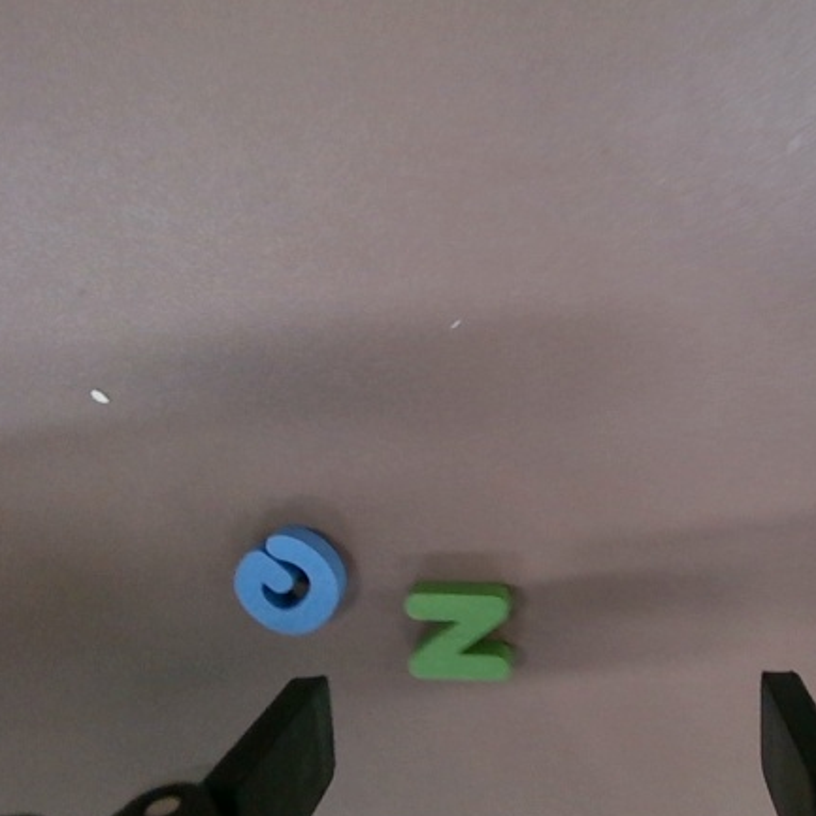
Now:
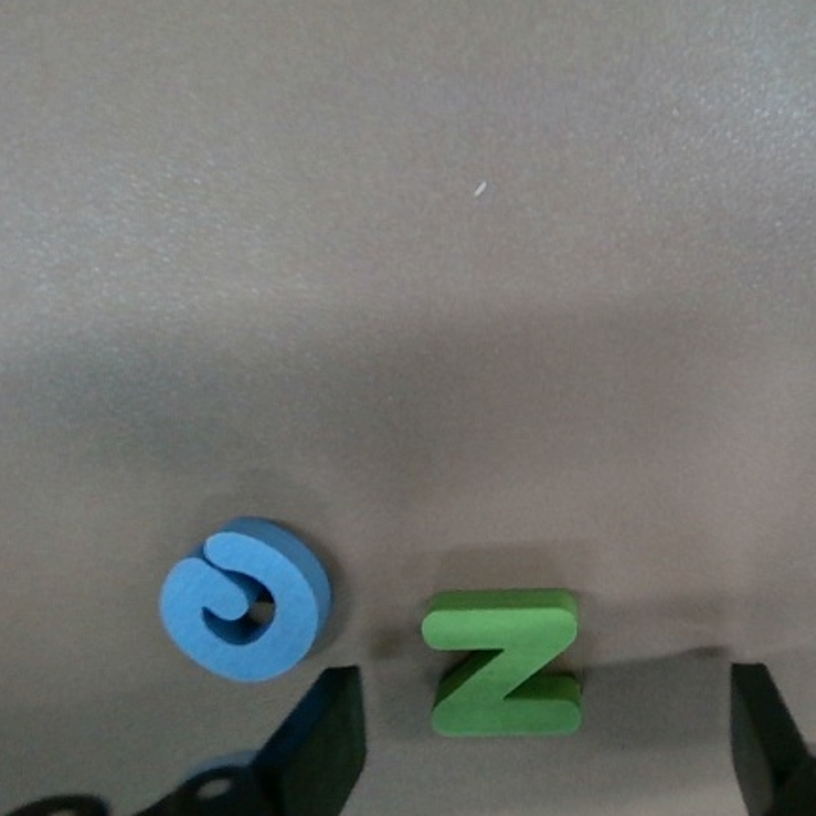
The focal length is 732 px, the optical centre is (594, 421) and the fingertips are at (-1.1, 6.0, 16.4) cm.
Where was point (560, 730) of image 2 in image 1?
[495, 677]
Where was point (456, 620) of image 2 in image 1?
[428, 601]
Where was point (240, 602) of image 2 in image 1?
[287, 581]
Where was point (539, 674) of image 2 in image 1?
[483, 638]
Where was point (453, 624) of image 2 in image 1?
[425, 603]
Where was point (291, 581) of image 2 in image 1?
[321, 569]
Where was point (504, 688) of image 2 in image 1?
[458, 647]
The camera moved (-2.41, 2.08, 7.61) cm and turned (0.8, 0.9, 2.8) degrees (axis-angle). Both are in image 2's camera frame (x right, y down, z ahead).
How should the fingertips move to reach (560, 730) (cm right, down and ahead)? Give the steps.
Same point in image 1: (495, 677)
Lens distortion: small
Without the rotation = (495, 677) rotated by (-0.8, -0.9, -2.8) degrees = (496, 694)
Parallax in x = 496 - 560 = -64 px
Pixels from centre = 496 - 594 = -98 px
Depth = (focal length · move right - pixels from centre · move ahead) / parallax = (732 · (-2.41) - (-98) · 7.61) / (-64) = (-1764.12 - (-745.78)) / (-64) = -1018.34 / (-64) = 15.9 cm
Right of the camera = (x - centre x) · depth / focal length = (560 - 594) · 15.9 / 732 = -0.7 cm
Down from the camera = (y - centre y) · depth / focal length = (730 - 421) · 15.9 / 732 = 6.7 cm
Offset = (right, down, depth) - fingertips = (-0.7, 6.7, 15.9) - (-1.1, 6.0, 16.4) = (0.4, 0.7, -0.5) cm
Between the fingers? yes
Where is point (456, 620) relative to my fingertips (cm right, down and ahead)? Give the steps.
Same point in image 1: (428, 601)
Lens distortion: small
Without the rotation = (428, 601) rotated by (-0.8, -0.9, -2.8) degrees = (425, 621)
Parallax in x = 425 - 456 = -31 px
Pixels from centre = 425 - 594 = -169 px
Depth = (focal length · move right - pixels from centre · move ahead) / parallax = (732 · (-2.41) - (-169) · 7.61) / (-31) = (-1764.12 - (-1286.09)) / (-31) = -478.03 / (-31) = 15.4 cm
Right of the camera = (x - centre x) · depth / focal length = (456 - 594) · 15.4 / 732 = -2.9 cm
Down from the camera = (y - centre y) · depth / focal length = (620 - 421) · 15.4 / 732 = 4.2 cm
Offset = (right, down, depth) - fingertips = (-2.9, 4.2, 15.4) - (-1.1, 6.0, 16.4) = (-1.8, -1.8, -1.0) cm
Between the fingers? no
